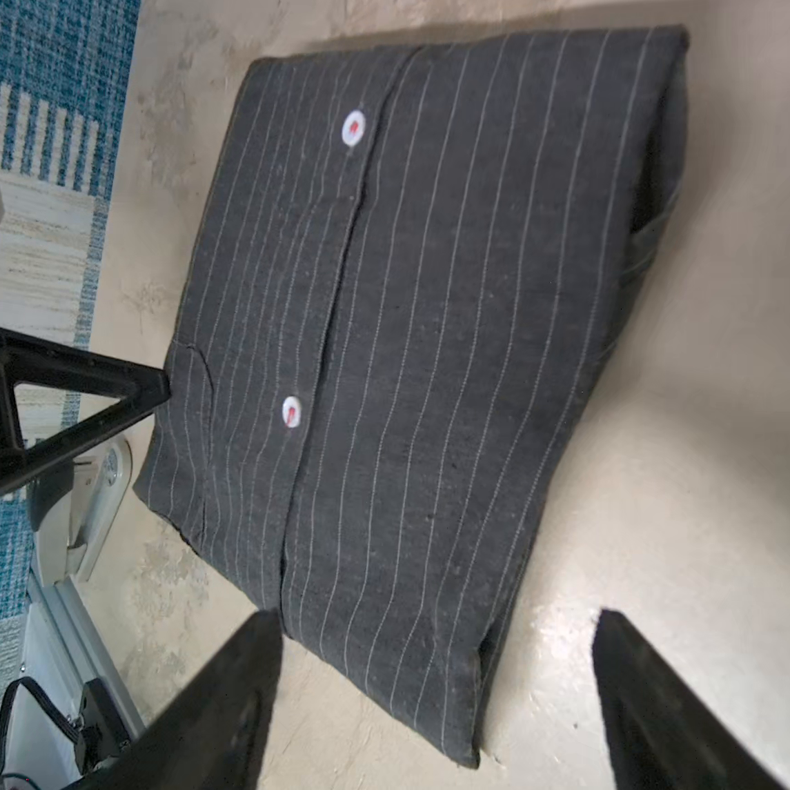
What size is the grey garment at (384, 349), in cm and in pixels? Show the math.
Real size ≈ 21.9 cm
Edge pixels: (287, 632), (493, 38)
Size in the image = sqrt((493 - 287)^2 + (632 - 38)^2) = 629 px
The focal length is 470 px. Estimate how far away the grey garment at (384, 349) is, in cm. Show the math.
Distance = focal length * real size / size in the image = 470 * 21.9 / 629 = 16.4 cm
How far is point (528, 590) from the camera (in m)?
0.17
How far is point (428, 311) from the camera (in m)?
0.15
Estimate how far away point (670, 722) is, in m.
0.07
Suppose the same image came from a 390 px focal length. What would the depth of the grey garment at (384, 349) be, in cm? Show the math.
Distance = focal length * real size / size in the image = 390 * 21.9 / 629 = 13.6 cm
